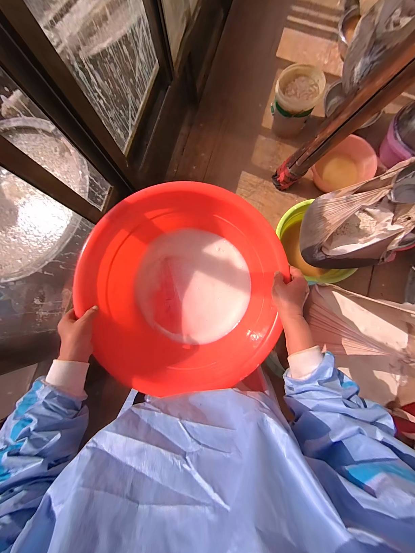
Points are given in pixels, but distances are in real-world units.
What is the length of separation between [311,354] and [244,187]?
4.119ft

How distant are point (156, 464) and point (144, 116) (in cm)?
125.4

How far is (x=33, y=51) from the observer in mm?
443

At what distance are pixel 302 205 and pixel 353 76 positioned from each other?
683 mm

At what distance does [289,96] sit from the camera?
1.177 m

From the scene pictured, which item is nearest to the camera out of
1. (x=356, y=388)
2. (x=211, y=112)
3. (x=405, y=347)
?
(x=356, y=388)

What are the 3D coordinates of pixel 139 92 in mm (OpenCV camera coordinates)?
(-309, -840, 915)

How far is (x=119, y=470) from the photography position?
0.621 feet

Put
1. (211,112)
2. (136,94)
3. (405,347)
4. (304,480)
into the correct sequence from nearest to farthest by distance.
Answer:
(304,480), (405,347), (136,94), (211,112)

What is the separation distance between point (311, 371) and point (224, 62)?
6.840ft

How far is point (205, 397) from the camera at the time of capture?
30.6 centimetres

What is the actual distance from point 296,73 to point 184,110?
28.00 inches

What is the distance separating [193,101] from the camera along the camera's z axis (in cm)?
137.8

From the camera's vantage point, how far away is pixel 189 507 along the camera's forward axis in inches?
6.55

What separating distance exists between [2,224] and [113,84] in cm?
94.8

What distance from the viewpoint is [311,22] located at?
4.888 ft

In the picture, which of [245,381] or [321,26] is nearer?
[245,381]

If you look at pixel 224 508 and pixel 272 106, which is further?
pixel 272 106

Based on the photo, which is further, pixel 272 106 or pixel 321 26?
pixel 321 26

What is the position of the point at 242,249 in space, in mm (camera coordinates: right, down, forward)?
(96, -75, 557)

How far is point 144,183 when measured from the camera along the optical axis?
1.035m

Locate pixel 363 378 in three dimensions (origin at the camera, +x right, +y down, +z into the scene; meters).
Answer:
(0.479, 0.315, 0.618)

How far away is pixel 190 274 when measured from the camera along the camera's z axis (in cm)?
61.0
